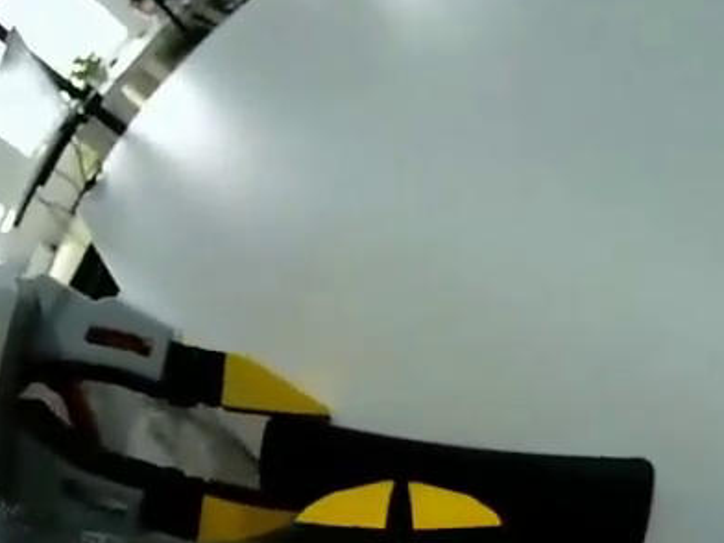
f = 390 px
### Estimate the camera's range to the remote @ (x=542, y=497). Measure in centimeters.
Estimated at 9.7 cm.

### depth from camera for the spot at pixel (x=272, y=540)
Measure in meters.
It's 0.144 m away.

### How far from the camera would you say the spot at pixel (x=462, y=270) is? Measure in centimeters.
About 16.2 cm from the camera.

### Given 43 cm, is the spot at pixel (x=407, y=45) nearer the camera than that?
yes

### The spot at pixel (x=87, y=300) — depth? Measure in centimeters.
Estimated at 11.9 cm.

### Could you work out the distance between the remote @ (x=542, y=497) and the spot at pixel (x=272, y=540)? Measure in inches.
Estimated: 4.8 in.

